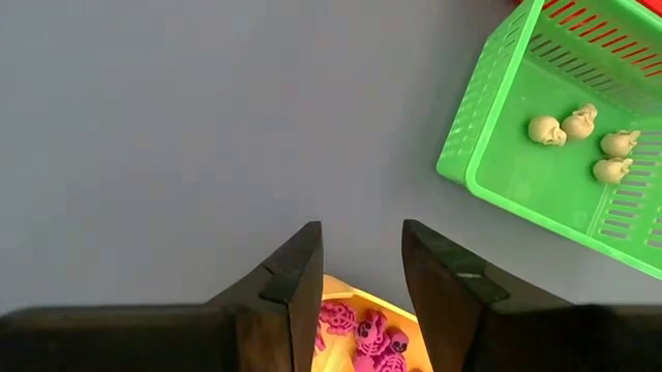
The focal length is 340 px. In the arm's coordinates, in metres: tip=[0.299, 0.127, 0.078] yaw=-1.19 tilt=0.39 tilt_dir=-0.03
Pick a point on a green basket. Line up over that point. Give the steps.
Green basket: at (559, 155)
Where the gripper would land: (323, 219)
Gap right in the picture ≈ 0.153 m
Gap up in the picture ≈ 0.038 m
Picture right, in the arm's axes = (cos(yaw), sin(yaw)) = (cos(-1.19), sin(-1.19)) = (0.372, -0.928)
Picture up, in the arm's axes = (-sin(yaw), cos(yaw)) = (0.928, 0.372)
Move = gap right × picture right + gap up × picture up = 0.153 × (0.372, -0.928) + 0.038 × (0.928, 0.372) = (0.092, -0.128) m
Target = tip + move = (0.299, 0.127) + (0.092, -0.128) = (0.391, -0.001) m
Distance to move = √(0.092² + (-0.128)²) = 0.158 m
Lined up before the move (within 0.02 m)? 0.158 ≥ 0.02, so no
